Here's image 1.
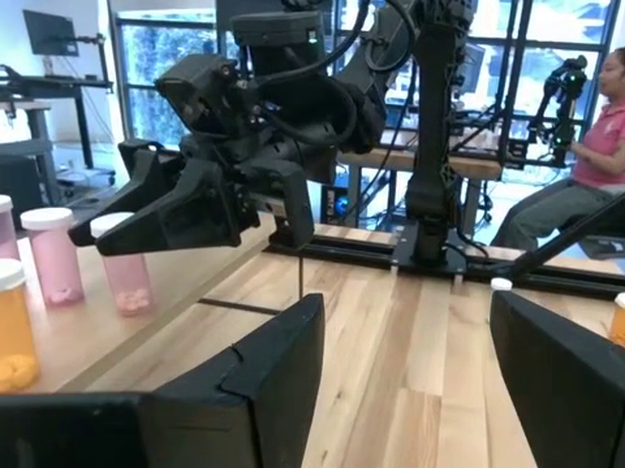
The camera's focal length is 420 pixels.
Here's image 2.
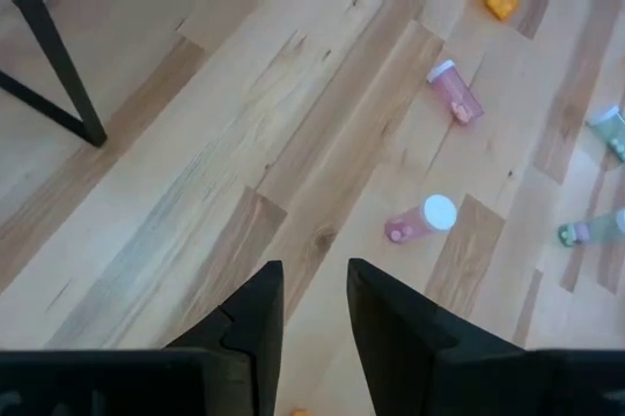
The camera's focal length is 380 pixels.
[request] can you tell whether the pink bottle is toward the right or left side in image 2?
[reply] right
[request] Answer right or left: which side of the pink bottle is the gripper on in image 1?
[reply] right
